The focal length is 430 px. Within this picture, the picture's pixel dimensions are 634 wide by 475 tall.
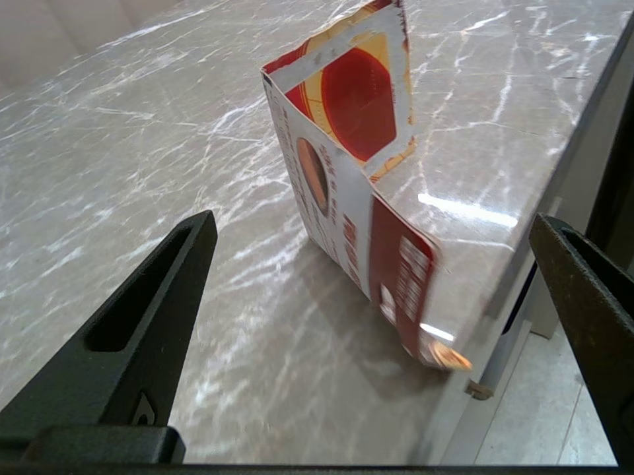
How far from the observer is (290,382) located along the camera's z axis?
15.4 cm

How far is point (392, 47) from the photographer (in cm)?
16.9

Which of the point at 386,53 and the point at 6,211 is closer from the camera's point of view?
the point at 386,53

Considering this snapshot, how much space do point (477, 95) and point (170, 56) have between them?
341 millimetres

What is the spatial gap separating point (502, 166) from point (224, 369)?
0.525ft

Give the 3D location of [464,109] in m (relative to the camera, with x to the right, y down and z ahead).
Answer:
(0.089, -0.077, 0.255)

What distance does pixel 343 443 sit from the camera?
0.440 feet

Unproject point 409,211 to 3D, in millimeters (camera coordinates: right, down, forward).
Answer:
(44, -12, 202)

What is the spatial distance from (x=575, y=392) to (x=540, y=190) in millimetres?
943

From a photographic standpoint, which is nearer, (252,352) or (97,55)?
(252,352)

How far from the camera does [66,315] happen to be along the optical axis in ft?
0.69

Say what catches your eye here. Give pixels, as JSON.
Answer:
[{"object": "red-and-yellow snack wrapper", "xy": [351, 164]}]

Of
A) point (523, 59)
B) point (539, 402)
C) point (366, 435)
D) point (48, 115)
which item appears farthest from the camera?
point (539, 402)

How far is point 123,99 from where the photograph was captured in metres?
0.40

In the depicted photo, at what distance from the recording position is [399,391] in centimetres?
14.2

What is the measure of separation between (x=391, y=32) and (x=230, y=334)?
0.14m

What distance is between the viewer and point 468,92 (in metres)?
0.27

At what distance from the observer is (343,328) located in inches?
6.53
